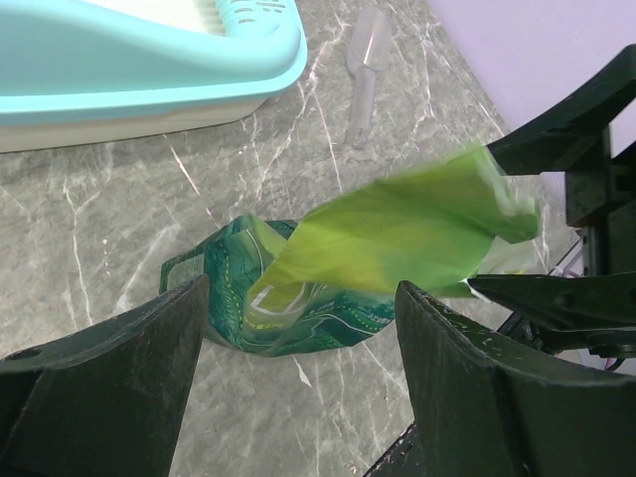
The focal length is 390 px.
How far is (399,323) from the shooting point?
0.14 m

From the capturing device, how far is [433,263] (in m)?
0.22

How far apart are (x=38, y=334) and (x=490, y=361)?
349mm

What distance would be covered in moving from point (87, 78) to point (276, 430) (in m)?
0.34

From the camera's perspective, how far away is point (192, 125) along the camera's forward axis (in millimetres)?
409

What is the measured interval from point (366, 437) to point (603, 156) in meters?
0.33

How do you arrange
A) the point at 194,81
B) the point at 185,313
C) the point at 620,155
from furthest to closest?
1. the point at 194,81
2. the point at 620,155
3. the point at 185,313

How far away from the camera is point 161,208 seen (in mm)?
384

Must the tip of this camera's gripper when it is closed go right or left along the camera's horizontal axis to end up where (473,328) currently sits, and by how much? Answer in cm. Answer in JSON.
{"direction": "right", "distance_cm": 4.5}

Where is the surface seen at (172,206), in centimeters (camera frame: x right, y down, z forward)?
(-14.5, -3.5, 39.0)

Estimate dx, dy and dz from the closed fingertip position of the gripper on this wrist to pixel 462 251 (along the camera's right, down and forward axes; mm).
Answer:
(88, -12, 68)

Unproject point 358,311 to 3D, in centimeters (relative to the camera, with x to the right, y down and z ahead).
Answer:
(3.3, 5.6, 30.9)

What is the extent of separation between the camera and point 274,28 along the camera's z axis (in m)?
0.38

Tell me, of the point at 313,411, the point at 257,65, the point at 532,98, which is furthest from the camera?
the point at 532,98

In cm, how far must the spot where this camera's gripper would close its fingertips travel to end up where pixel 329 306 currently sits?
14.7

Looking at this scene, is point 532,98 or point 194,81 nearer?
point 194,81

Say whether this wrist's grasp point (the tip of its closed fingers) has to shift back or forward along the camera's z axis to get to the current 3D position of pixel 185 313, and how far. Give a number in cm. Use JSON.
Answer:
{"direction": "back", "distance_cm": 2.6}

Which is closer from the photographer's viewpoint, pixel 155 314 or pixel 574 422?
pixel 574 422

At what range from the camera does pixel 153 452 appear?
0.331 feet

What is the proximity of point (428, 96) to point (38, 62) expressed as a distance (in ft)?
1.80

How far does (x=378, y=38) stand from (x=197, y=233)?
0.45 m

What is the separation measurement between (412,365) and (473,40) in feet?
2.64

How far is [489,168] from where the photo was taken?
17.2cm

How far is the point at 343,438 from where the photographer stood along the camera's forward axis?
390mm

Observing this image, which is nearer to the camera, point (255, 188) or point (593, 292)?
point (593, 292)

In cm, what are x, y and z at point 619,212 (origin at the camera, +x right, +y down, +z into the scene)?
(15.9, -1.5, 20.2)

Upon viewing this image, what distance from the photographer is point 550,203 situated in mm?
706
